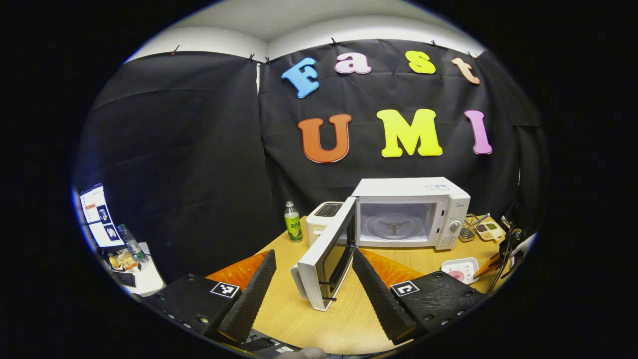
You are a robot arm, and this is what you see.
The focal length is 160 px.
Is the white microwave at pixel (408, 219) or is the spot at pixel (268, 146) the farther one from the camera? The spot at pixel (268, 146), by depth.
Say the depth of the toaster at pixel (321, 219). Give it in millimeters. The toaster at pixel (321, 219) sits about 518 millimeters away.
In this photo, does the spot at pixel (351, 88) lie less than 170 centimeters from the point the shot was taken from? Yes.
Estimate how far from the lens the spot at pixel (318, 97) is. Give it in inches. 31.9 inches.
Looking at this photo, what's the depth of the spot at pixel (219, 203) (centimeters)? Maybe 72.6 centimeters.
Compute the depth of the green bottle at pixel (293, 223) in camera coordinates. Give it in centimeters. I'd estimate 59.0 centimeters.
